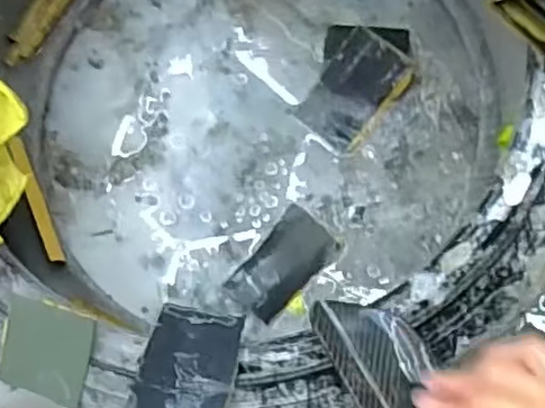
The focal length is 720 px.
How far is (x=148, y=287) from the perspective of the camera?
74.2cm

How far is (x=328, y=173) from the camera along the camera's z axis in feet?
2.471

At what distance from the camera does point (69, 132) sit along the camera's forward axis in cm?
78.6

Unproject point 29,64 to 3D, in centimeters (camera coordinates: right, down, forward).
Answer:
(-26.4, -15.0, 78.4)

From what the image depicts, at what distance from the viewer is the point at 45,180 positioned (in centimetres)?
77.2

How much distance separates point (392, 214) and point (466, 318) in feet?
0.847

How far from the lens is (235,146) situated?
0.771 meters

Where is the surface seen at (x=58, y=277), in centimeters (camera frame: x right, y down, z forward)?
(-22.0, 7.5, 72.2)

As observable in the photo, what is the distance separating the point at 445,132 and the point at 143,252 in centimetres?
33.6

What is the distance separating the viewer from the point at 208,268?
0.739 meters

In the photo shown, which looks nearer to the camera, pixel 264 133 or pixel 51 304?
pixel 51 304

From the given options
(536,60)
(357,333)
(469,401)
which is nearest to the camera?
(469,401)

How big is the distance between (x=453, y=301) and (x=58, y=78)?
50.8cm

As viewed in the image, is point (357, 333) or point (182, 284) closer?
point (357, 333)

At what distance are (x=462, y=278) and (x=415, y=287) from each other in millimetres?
32

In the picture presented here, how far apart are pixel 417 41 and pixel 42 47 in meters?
0.396

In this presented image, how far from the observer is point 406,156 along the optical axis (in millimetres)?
751

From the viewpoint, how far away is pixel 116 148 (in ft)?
2.554

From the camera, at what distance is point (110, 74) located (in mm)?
796

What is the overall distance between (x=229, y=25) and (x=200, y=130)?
119 millimetres

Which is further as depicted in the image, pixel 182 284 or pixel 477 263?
pixel 182 284

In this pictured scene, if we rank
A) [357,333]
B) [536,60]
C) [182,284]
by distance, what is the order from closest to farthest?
[357,333] → [536,60] → [182,284]

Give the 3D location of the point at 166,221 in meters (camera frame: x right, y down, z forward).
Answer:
(-0.113, 0.020, 0.762)
